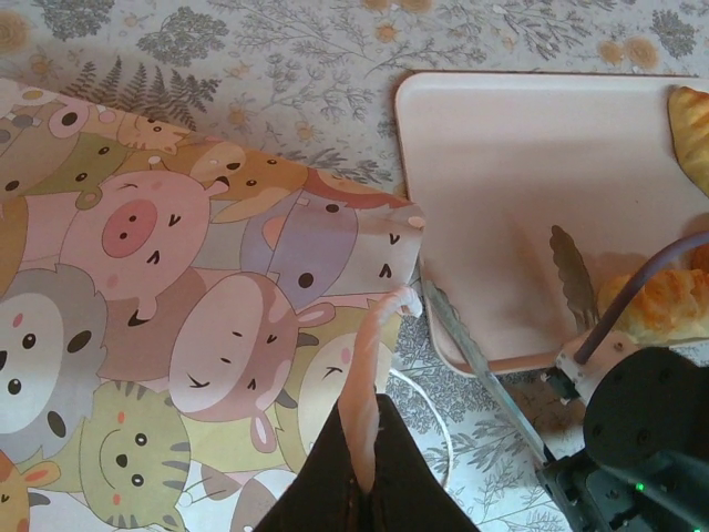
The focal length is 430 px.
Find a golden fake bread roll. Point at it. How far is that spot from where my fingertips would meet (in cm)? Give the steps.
Where the fingertips would meet: pixel (362, 414), depth ≈ 9.6 cm
Golden fake bread roll: pixel (688, 105), depth ≈ 42.5 cm
Ahead = object depth − fingertip depth = 42.5 − 9.6 = 32.9 cm
Right of the fingertips ≈ 33.0 cm
Down from the fingertips ≈ -19.1 cm
Straight-line distance = √(ahead² + right² + down²) = √(32.9² + 33.0² + (-19.1)²) = 50.4 cm
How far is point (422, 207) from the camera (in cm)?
37.1
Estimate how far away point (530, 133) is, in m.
0.411
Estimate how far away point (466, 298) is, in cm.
36.0
